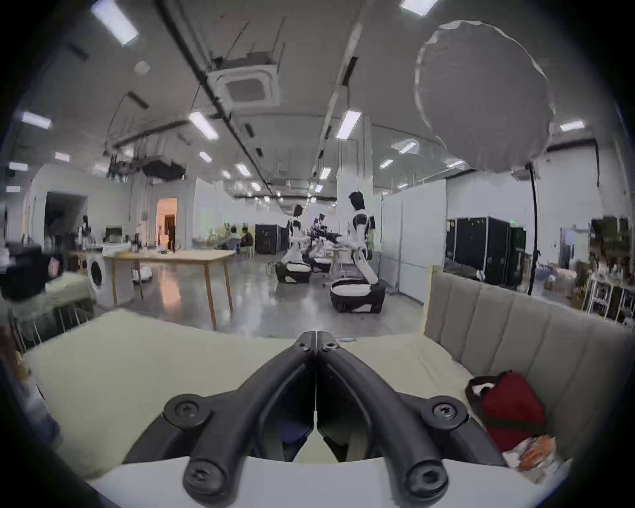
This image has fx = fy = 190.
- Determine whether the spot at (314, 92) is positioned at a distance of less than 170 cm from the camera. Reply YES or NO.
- NO
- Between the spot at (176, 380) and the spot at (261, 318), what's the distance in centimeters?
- 174 cm
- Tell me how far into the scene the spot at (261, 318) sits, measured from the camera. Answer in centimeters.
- 213 cm
